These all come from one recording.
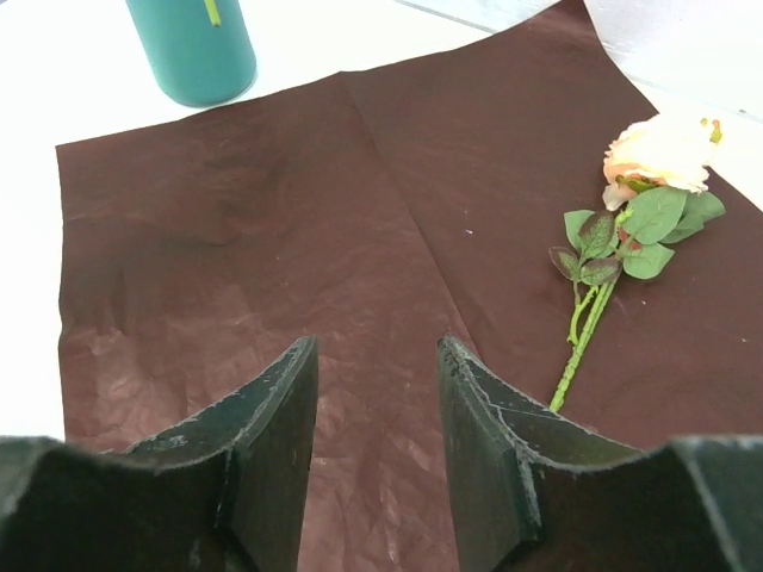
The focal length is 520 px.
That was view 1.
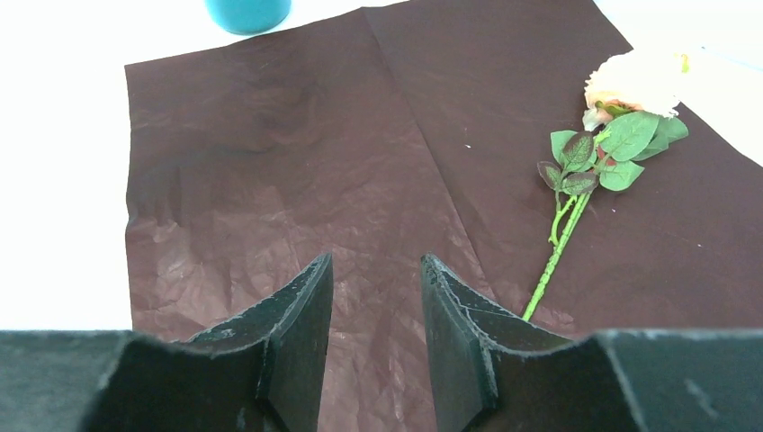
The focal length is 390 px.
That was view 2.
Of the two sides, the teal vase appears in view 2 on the left.
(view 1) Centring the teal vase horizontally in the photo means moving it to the right.
